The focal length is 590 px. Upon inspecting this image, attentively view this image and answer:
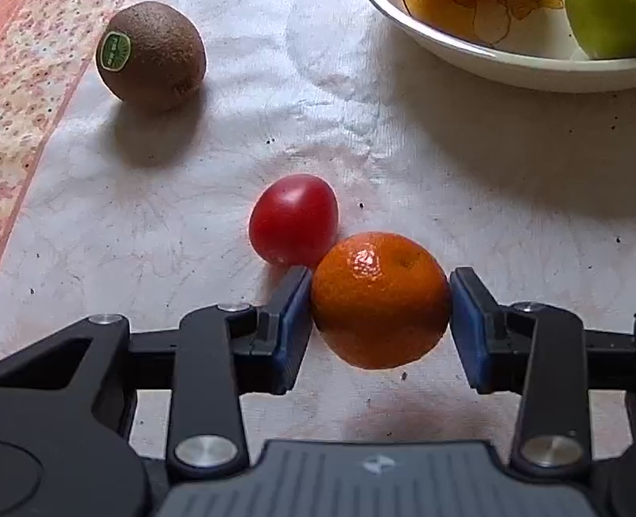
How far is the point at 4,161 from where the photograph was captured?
0.289 metres

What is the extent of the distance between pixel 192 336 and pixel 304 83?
0.188 metres

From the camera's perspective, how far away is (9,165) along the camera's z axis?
287mm

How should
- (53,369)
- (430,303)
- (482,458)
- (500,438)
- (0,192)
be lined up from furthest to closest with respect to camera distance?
(0,192) > (500,438) > (430,303) > (53,369) > (482,458)

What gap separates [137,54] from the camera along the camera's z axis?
0.805ft

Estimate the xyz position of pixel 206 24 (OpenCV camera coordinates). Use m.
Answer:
(-0.064, -0.126, 0.301)

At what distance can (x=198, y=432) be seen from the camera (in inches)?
2.70

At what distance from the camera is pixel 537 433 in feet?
0.212

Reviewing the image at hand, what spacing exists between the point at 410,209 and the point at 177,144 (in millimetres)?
113

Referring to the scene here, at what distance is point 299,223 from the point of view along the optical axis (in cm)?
19.7

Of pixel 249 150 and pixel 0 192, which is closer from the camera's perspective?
pixel 249 150

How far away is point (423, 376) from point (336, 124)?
0.113m

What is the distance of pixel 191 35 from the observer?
0.832ft

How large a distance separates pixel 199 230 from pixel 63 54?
184mm

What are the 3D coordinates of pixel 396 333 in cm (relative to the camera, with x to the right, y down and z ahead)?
(1.7, 1.7, 12.9)

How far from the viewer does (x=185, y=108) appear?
10.58 inches

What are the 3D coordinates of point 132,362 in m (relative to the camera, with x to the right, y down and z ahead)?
(-0.031, 0.019, 0.096)

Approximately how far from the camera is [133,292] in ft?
0.743

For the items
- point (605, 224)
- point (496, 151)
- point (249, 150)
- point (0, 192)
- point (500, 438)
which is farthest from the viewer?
point (0, 192)

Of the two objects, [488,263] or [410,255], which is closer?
[410,255]

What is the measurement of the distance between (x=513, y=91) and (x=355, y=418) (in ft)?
0.470

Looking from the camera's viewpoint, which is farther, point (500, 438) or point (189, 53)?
point (189, 53)
